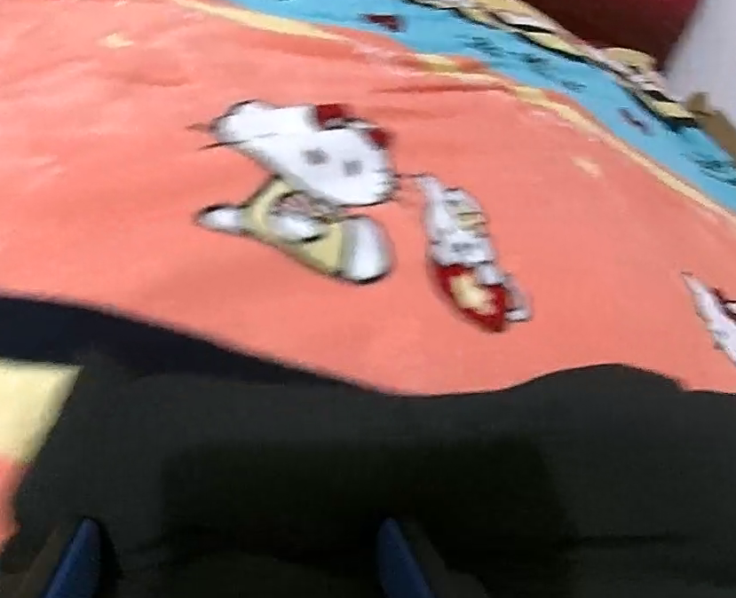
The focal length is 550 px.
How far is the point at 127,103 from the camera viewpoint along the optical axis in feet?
1.136

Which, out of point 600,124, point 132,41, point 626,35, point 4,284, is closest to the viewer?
point 4,284

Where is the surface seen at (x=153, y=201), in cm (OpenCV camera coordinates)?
(-11.5, -5.6, 28.0)

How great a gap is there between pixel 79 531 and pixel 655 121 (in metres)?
1.215

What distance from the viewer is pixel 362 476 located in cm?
12.6

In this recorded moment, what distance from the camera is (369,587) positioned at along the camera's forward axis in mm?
117

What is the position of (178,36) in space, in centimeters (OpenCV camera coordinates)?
(-17.0, -26.8, 47.7)

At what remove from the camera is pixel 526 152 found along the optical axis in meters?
0.570

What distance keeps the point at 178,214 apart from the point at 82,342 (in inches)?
4.16

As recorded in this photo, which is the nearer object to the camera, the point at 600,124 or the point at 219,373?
the point at 219,373

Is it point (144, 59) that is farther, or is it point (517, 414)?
point (144, 59)

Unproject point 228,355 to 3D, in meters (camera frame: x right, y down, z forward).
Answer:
(-0.062, 0.025, 0.236)

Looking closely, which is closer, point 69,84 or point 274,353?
point 274,353

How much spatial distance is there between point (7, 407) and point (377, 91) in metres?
0.461

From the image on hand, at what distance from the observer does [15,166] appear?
259 millimetres

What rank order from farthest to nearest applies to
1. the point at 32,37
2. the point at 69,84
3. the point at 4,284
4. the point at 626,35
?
the point at 626,35 > the point at 32,37 > the point at 69,84 > the point at 4,284

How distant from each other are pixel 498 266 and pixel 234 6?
0.468m

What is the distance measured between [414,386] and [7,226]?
0.227 meters

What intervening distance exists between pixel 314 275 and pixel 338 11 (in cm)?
57.2

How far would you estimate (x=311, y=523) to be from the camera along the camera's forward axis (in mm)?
123

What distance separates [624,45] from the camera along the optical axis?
1.251 m

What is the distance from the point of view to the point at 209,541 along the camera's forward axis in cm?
12.1

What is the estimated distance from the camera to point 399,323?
315mm
